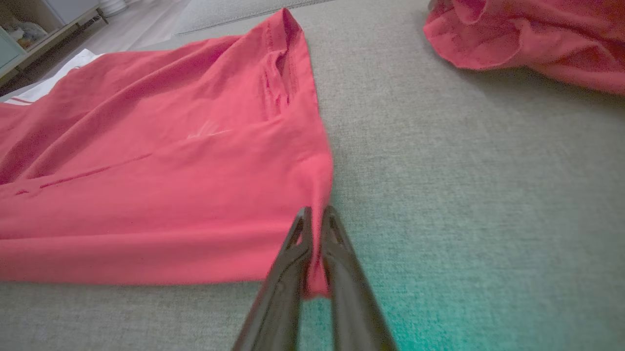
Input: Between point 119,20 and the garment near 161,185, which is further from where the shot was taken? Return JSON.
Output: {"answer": "point 119,20"}
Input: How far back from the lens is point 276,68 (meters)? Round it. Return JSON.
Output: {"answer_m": 0.19}
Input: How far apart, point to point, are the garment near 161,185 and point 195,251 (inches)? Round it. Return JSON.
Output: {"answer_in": 2}
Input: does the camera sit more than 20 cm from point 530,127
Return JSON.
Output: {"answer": false}
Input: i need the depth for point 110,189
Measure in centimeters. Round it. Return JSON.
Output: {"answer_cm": 14}
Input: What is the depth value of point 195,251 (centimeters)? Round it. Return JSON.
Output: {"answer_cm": 11}
